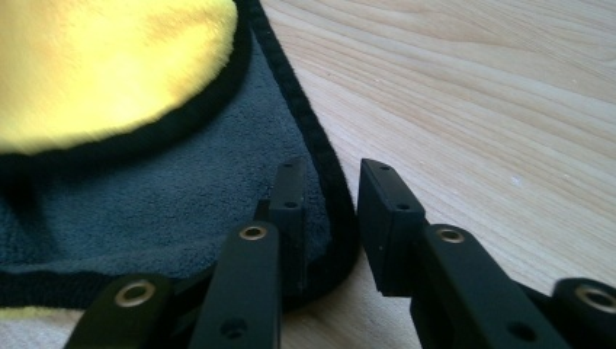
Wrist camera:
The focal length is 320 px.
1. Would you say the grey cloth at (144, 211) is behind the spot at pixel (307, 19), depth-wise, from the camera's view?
no
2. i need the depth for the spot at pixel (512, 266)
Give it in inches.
4.2 inches
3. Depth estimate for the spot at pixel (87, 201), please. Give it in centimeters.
9.5 centimeters
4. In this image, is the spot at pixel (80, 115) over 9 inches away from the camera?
no
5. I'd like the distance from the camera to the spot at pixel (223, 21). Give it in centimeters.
14.8 centimeters
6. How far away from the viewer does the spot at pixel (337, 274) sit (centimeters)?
9.2 centimeters
